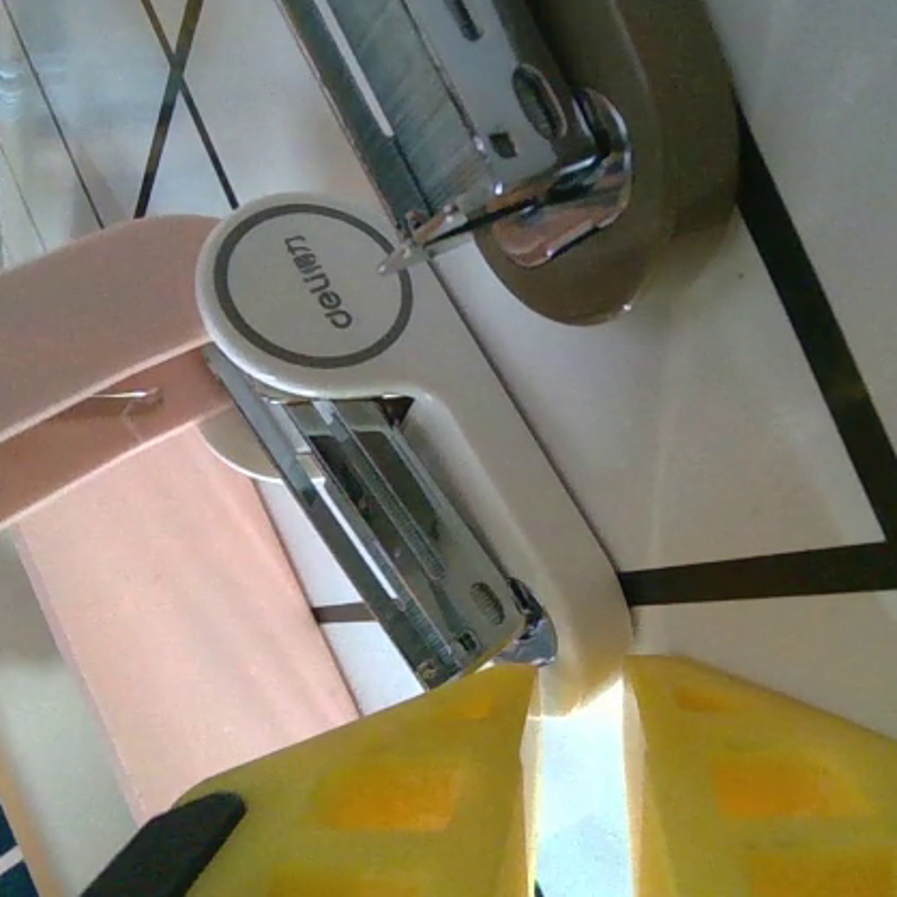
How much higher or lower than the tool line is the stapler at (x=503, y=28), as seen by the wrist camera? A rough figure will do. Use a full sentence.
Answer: To line the gripper up with the stapler at (x=503, y=28) in its own frame, it must move 69 millimeters up.
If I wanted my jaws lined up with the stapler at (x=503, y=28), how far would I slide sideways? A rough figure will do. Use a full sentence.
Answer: Centering the tool tip on the stapler at (x=503, y=28) calls for a sideways translation of 6 millimeters left.
